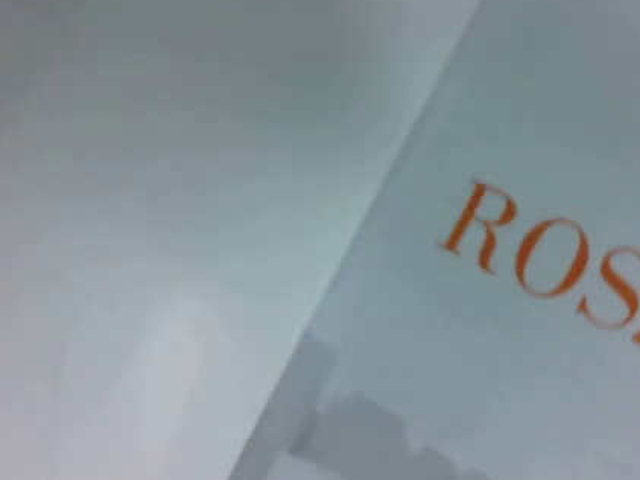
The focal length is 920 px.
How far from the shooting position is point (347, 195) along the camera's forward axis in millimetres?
208

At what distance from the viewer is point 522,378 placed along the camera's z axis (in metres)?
0.187

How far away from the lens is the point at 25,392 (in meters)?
0.225

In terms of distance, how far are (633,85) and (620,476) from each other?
0.262ft

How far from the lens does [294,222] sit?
21.2 centimetres

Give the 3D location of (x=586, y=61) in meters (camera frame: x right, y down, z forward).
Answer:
(0.057, -0.038, 0.195)

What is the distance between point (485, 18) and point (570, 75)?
23 millimetres

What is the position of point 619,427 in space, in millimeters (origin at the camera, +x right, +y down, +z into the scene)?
(59, 37, 181)

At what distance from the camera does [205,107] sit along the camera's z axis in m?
0.222

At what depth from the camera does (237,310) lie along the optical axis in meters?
0.213

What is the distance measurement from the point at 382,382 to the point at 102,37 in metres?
0.111

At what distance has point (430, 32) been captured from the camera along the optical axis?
20.9 centimetres

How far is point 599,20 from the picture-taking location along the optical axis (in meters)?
0.195

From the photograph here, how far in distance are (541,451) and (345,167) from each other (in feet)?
0.247

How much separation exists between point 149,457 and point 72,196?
0.066 m

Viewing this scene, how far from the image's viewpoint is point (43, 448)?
22.2cm

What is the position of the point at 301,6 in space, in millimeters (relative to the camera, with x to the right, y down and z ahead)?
(-4, -55, 220)

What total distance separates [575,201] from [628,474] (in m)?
0.056
